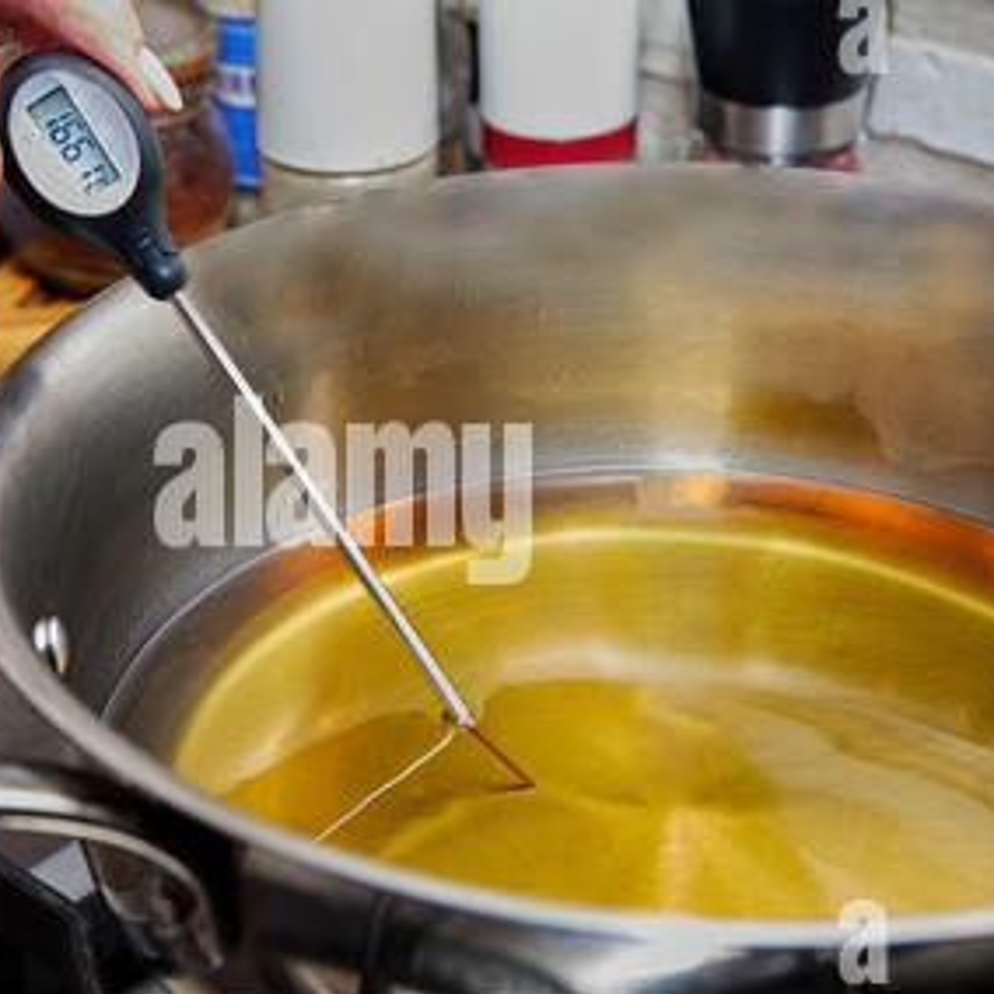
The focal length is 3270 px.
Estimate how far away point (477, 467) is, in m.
0.85
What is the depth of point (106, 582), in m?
0.77
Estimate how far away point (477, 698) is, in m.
0.79
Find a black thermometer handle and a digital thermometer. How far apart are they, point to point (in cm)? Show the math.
Black thermometer handle: pixel (120, 222), depth ~ 71.8 cm
Digital thermometer: pixel (124, 215), depth ~ 71.7 cm
Difference in the image plane ~ 0.2 cm
Depth difference = 71.8 - 71.7 = 0.1 cm
Total distance = sqrt(difference in the image plane**2 + depth difference**2) = sqrt(0.2**2 + 0.1**2) = 0.2 cm
